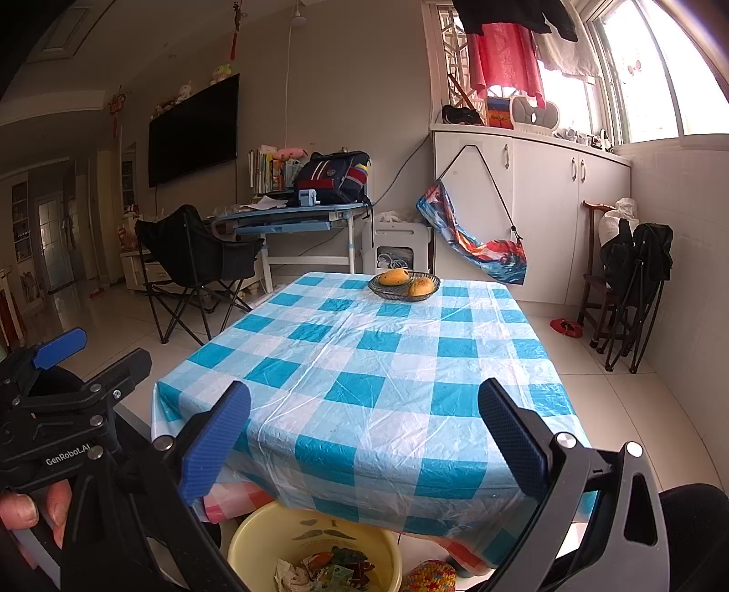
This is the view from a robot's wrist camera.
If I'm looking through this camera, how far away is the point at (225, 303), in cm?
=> 166.2
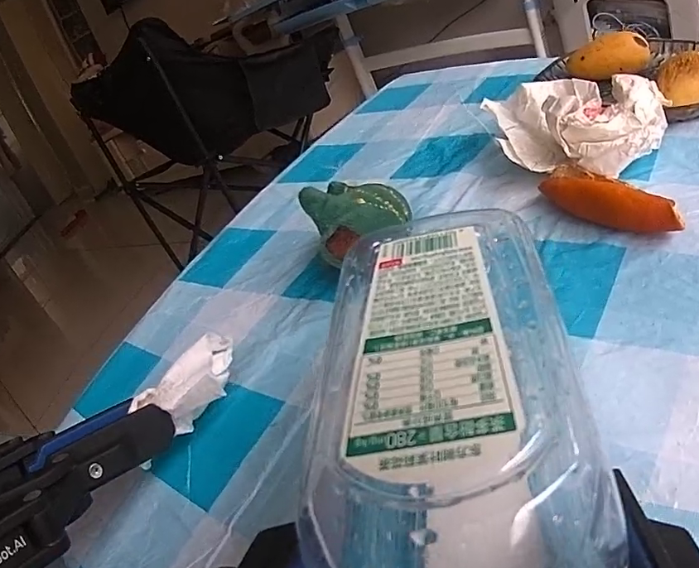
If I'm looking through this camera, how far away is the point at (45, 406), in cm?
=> 140.6
